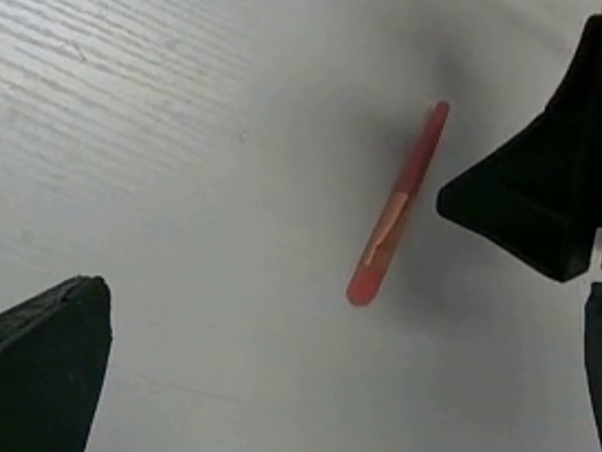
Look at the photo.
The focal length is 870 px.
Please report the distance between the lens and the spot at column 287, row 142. 0.388 m
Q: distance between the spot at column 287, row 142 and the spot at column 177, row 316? 0.090 m
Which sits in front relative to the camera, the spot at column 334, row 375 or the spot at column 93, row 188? the spot at column 93, row 188
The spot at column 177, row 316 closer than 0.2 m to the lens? no
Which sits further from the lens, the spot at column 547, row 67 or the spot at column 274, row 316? the spot at column 547, row 67
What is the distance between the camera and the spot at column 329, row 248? 0.402 m
